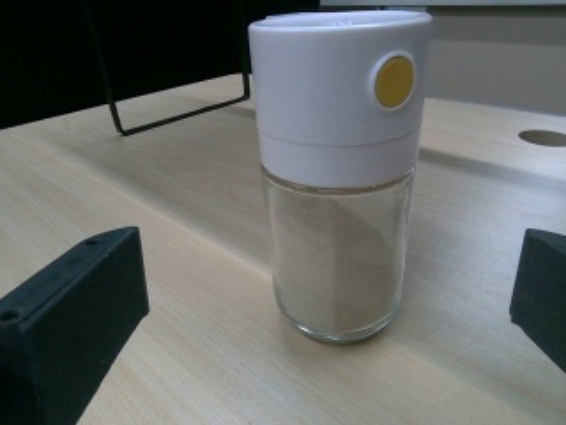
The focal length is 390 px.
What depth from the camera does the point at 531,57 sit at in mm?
1302

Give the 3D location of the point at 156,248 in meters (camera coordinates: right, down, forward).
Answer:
(-0.087, 0.025, 0.268)

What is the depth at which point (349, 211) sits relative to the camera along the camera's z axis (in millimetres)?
150

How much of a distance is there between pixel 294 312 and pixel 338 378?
0.036m

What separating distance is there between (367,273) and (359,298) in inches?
0.52

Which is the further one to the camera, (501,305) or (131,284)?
(501,305)

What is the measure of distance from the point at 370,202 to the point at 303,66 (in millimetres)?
57

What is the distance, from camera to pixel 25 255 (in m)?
0.270

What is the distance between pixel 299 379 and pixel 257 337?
0.108 ft

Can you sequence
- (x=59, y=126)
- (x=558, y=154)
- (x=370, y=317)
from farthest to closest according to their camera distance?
(x=59, y=126) → (x=558, y=154) → (x=370, y=317)

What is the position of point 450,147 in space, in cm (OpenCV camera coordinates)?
(17.3, -6.7, 39.2)

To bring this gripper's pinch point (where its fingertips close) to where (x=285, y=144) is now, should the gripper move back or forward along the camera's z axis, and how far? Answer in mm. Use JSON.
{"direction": "forward", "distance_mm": 30}

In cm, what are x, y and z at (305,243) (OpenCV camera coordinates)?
(0.9, 1.3, 16.3)

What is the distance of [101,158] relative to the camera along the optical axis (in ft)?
1.383

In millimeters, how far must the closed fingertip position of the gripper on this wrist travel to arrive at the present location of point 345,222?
43

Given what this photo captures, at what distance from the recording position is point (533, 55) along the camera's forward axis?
4.244 ft

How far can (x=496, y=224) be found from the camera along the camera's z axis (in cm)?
26.8

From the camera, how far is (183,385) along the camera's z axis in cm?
17.5

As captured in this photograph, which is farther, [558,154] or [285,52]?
[558,154]

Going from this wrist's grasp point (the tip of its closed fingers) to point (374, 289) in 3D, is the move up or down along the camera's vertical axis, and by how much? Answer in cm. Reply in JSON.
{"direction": "down", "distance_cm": 2.8}

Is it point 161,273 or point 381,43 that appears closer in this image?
point 381,43

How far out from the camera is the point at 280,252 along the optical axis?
0.177 metres

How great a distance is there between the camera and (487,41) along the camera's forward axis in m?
1.377

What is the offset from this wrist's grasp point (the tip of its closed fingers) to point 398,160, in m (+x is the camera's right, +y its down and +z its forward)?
(0.032, -0.026, 0.030)

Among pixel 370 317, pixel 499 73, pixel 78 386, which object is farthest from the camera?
pixel 499 73

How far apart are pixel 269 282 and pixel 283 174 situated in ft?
0.334

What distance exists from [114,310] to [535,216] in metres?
0.292
